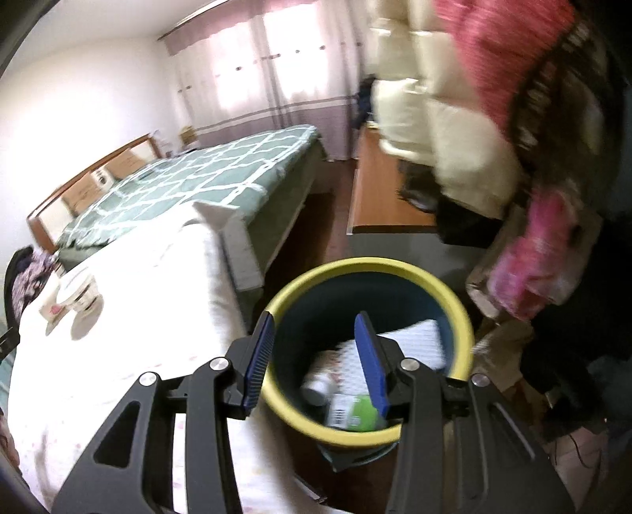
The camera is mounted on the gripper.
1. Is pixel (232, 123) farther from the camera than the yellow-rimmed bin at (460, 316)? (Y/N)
Y
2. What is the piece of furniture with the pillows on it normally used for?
It is a bed, used for sleeping and resting.
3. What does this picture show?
It shows a bedroom seen from behind a gripper, with a bed, a white-covered surface, a bin and hanging clothes.
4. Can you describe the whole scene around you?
I'm in a bedroom, with my black and blue gripper fingers in front of a round container with some items inside. To the left is a white-covered surface with a cup on it, and beyond it is a bed with a patterned green cover near a curtained window. Clothes, including a puffy cream garment, hang on the right.
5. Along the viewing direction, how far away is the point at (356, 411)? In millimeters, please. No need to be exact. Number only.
239
